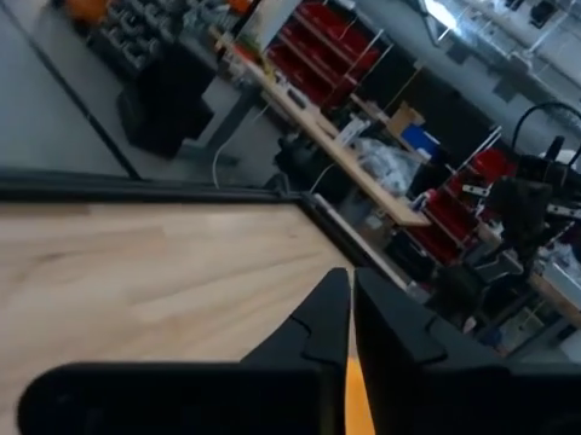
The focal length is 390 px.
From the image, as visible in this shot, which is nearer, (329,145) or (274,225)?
(274,225)

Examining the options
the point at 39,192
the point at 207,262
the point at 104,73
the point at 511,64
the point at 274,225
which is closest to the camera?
the point at 39,192

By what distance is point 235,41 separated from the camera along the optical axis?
2.68 meters

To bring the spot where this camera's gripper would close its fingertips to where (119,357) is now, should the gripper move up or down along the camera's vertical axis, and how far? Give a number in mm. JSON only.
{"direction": "down", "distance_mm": 90}

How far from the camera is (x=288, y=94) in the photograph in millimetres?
2474

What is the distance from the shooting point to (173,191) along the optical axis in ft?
1.75

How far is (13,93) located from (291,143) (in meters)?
1.58

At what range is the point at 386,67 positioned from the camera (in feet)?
12.21

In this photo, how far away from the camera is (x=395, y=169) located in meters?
2.35

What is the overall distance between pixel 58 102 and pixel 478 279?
2456 mm

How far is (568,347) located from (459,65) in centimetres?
296.8

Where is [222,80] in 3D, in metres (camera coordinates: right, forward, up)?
(-0.485, 2.858, 0.985)

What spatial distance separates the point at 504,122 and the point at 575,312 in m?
2.15

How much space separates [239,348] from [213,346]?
1.19 inches

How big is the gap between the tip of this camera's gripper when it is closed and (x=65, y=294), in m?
0.30

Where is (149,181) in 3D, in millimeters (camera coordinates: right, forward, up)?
(-178, 512, 45)

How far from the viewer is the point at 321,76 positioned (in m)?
3.80

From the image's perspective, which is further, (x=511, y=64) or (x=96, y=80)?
(x=511, y=64)

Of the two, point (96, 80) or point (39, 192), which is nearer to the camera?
point (39, 192)

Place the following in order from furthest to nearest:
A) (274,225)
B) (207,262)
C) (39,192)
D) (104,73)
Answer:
(104,73), (274,225), (207,262), (39,192)

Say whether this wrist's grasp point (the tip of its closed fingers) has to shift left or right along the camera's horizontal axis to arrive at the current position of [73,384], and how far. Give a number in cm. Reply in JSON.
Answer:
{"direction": "left", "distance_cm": 3.7}

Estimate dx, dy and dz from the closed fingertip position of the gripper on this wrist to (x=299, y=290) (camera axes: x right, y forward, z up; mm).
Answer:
(-4, 468, -88)

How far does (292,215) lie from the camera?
786 mm

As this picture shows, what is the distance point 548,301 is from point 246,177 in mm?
2261

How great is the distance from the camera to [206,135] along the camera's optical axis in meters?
2.97

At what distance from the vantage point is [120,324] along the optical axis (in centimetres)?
34.1

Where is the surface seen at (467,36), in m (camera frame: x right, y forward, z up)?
(1.721, 3.672, 1.757)
